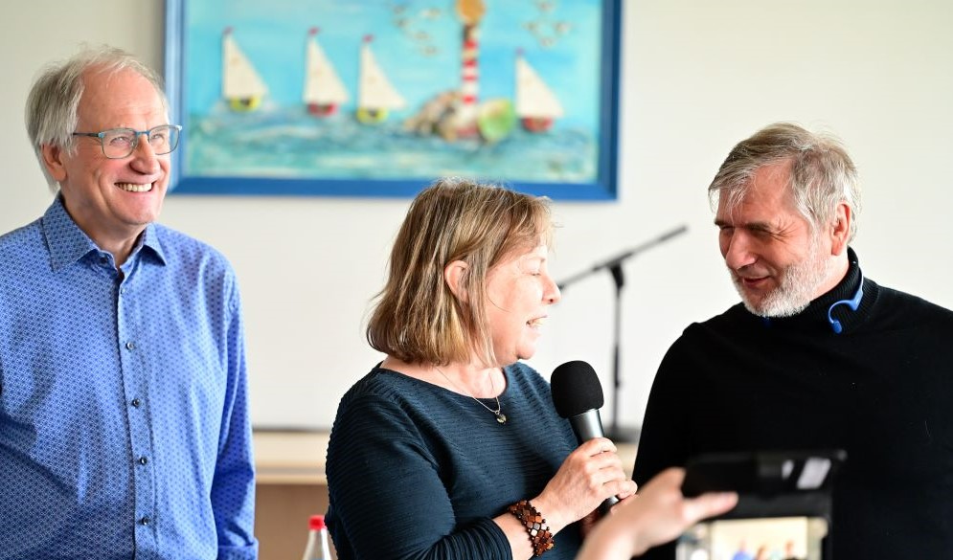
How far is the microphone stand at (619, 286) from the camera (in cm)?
371.9
